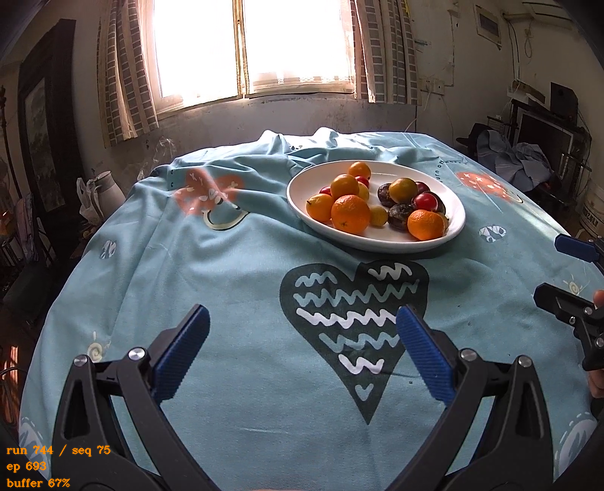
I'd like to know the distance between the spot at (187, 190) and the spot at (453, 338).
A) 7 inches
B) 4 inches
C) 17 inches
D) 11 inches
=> C) 17 inches
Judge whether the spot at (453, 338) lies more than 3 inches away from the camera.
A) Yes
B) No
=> A) Yes
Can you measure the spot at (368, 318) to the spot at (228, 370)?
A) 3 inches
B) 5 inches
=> B) 5 inches
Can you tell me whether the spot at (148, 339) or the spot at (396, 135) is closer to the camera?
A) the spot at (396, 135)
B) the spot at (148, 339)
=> B) the spot at (148, 339)
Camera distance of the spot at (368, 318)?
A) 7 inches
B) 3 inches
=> A) 7 inches
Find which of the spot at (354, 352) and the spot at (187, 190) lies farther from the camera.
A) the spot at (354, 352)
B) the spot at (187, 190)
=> B) the spot at (187, 190)
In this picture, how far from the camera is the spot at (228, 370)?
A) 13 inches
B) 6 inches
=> B) 6 inches
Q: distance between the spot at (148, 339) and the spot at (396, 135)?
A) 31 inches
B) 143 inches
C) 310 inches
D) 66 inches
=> A) 31 inches
